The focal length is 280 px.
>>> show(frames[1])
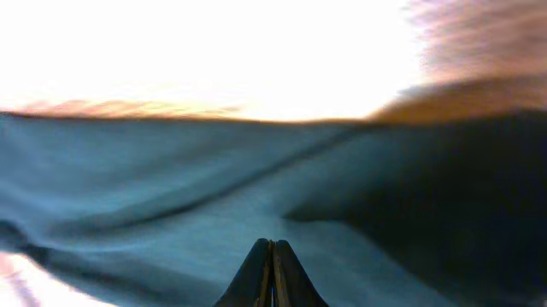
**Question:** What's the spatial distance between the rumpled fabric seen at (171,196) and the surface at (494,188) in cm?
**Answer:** I'd say 13.9 cm.

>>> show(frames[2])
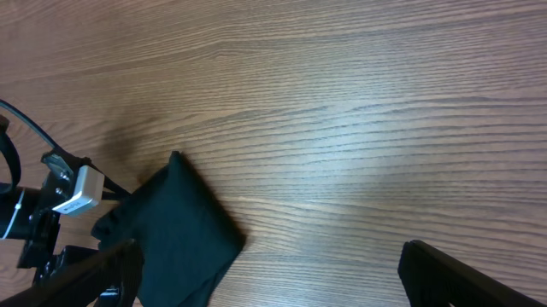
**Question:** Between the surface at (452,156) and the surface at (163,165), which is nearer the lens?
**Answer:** Going with the surface at (452,156).

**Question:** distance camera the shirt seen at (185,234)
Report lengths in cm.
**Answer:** Roughly 38.4 cm from the viewpoint.

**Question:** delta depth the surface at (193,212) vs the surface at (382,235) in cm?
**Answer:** Roughly 5.3 cm.

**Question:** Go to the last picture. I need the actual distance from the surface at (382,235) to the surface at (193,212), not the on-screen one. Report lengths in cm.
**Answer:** I'd say 24.4 cm.

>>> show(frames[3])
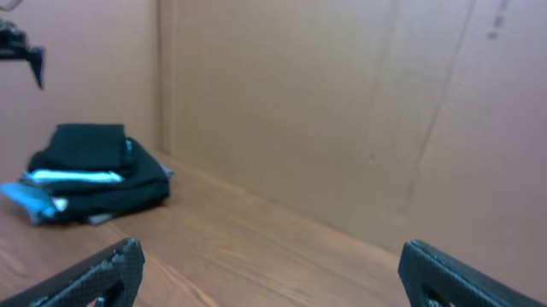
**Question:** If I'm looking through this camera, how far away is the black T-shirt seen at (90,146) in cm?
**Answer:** It's 68.3 cm away.

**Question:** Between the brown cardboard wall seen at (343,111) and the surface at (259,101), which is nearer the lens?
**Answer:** the brown cardboard wall seen at (343,111)

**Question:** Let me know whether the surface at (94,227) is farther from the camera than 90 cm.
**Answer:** No

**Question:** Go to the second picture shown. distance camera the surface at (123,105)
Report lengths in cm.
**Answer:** Somewhere near 45.7 cm.

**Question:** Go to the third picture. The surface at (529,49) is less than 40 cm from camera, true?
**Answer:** No

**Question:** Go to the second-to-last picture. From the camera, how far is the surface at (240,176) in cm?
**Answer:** The depth is 38.7 cm.

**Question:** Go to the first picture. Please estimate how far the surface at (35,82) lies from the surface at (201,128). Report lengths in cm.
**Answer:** Close to 13.2 cm.

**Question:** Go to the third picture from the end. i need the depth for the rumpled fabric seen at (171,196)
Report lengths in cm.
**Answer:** Maybe 14.8 cm.

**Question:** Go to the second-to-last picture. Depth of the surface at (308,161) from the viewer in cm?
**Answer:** Approximately 35.6 cm.

